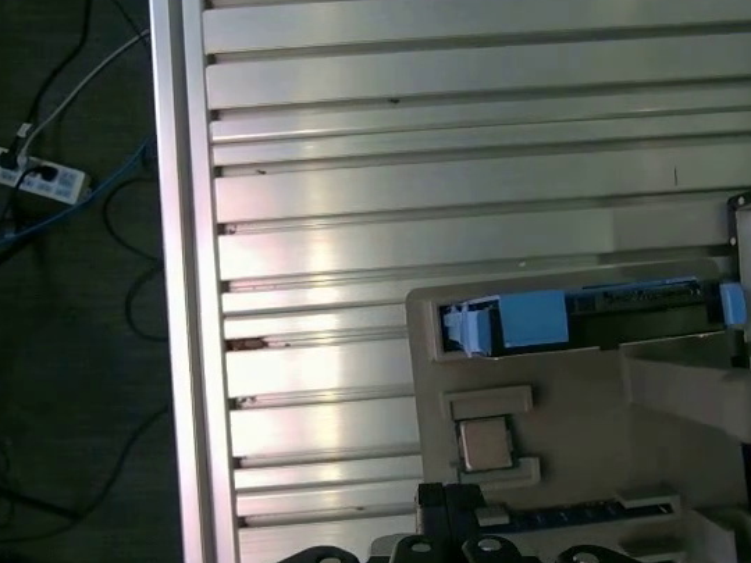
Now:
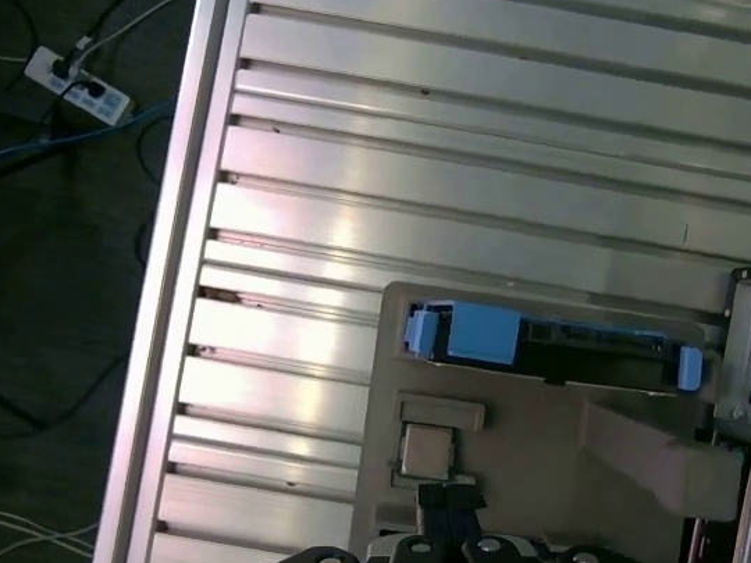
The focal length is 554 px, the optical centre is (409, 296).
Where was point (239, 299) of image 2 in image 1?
[266, 343]
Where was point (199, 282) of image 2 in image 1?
[224, 337]
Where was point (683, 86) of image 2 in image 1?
[637, 37]
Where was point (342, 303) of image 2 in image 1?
[367, 323]
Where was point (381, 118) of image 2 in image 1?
[358, 136]
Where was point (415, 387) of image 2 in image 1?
[458, 385]
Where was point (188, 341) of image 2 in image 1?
[227, 396]
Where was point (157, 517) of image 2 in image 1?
out of view
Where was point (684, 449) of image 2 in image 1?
[743, 380]
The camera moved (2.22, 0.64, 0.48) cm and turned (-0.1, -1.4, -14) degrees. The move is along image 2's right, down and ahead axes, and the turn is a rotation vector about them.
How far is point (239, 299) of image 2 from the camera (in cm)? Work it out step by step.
Match in image 1: (266, 343)
Lens distortion: small
With the camera's turn undone = (266, 343) rotated by (0.1, 1.4, 14) degrees = (273, 308)
Shift in x = 273 - 239 = 34 px
Pixels from centre = 273 - 409 = -136 px
Depth = (focal length * move right - pixels from centre * move ahead) / shift = (554 * 2.22 - (-136) * 0.48) / 34 = (1229.88 - (-65.28)) / 34 = 1295.16 / 34 = 38.1 cm
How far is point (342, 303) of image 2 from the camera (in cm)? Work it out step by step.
Match in image 1: (367, 323)
Lens distortion: small
With the camera's turn undone = (367, 323) rotated by (0.1, 1.4, 14) degrees = (375, 313)
Shift in x = 375 - 342 = 33 px
Pixels from centre = 375 - 409 = -34 px
Depth = (focal length * move right - pixels from centre * move ahead) / shift = (554 * 2.22 - (-34) * 0.48) / 33 = (1229.88 - (-16.32)) / 33 = 1246.2 / 33 = 37.8 cm
